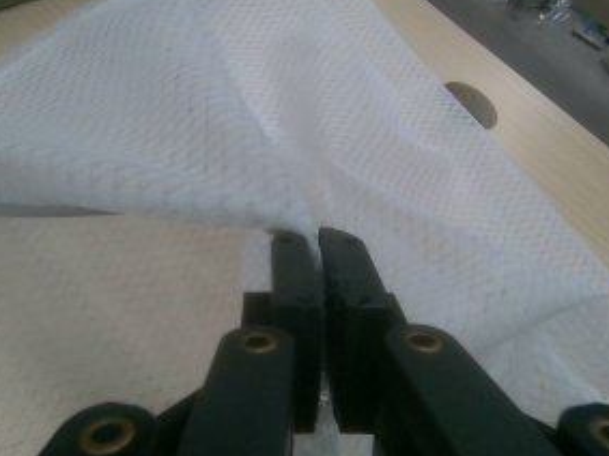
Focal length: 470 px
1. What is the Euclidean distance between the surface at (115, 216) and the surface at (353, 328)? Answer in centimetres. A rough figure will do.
approximately 18 cm
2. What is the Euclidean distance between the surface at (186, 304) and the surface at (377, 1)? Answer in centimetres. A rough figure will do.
approximately 32 cm
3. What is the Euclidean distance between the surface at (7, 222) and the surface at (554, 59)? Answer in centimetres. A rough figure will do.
approximately 193 cm
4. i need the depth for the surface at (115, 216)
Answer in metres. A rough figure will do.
approximately 0.22 m
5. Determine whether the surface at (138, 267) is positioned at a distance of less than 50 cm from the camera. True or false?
true
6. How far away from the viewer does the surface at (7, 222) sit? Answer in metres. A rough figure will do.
approximately 0.20 m
